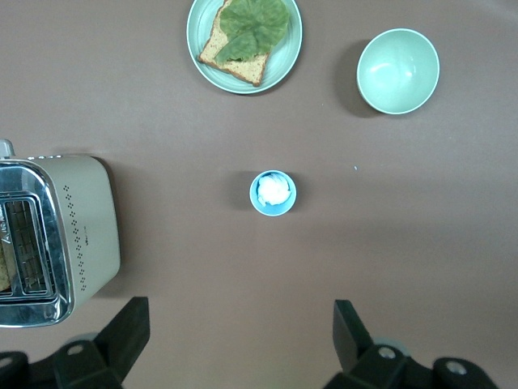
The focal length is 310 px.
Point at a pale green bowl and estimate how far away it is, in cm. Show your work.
Location: (398, 71)
Edges: (398, 28), (398, 114)
Apparent span = 114 - 28 = 86 px
Actual span ~ 13.8 cm
Depth = focal length * actual span / apparent span = 310 * 13.8 / 86 = 49.7 cm
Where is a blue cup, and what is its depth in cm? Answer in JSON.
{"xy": [273, 193], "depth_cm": 57.9}
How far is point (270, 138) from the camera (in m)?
0.590
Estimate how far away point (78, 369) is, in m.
0.097
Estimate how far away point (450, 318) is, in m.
0.641
